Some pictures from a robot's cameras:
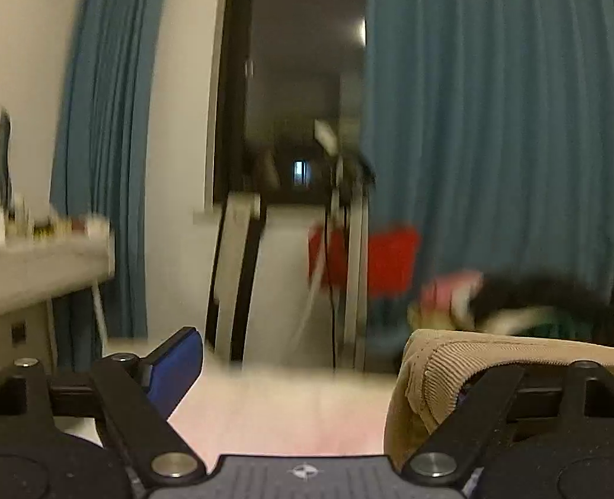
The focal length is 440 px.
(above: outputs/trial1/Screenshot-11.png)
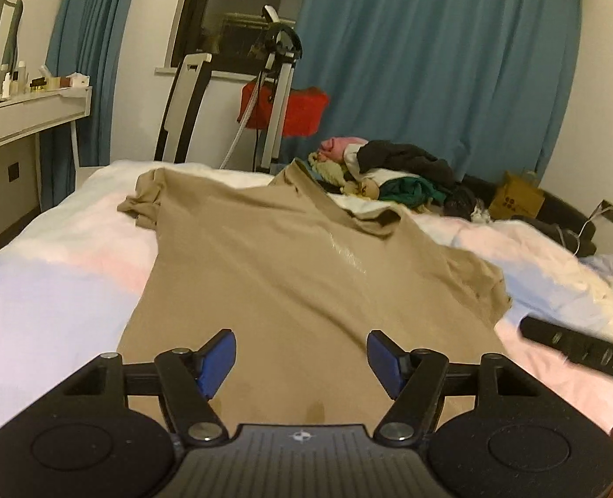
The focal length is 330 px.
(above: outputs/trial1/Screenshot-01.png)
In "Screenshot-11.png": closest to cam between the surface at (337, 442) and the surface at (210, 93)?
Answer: the surface at (337, 442)
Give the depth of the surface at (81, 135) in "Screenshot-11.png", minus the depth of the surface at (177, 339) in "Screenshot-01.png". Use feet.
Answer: 4.8ft
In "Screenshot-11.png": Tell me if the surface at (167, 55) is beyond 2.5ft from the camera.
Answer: yep
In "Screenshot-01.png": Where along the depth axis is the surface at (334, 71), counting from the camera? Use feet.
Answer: roughly 4.8ft
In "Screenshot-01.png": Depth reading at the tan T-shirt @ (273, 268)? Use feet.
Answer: roughly 1.2ft
